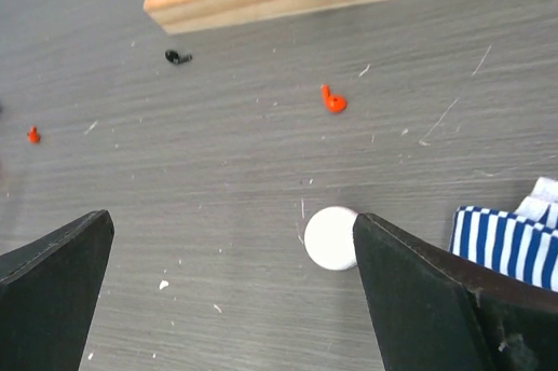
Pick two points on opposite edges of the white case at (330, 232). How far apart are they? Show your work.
True size ~ 4.9 cm
Edge pixels: (329, 270), (331, 206)
Size in the image = sqrt((331 - 329)**2 + (270 - 206)**2) = 64 px
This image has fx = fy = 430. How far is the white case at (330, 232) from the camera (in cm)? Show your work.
Distance from the camera = focal length * true size / size in the image = 430 * 4.9 / 64 = 32.9 cm
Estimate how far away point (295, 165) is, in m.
0.379
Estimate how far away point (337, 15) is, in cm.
41.1
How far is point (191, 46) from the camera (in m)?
0.496
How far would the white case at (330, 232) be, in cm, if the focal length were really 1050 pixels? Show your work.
Distance from the camera = focal length * true size / size in the image = 1050 * 4.9 / 64 = 80.4 cm
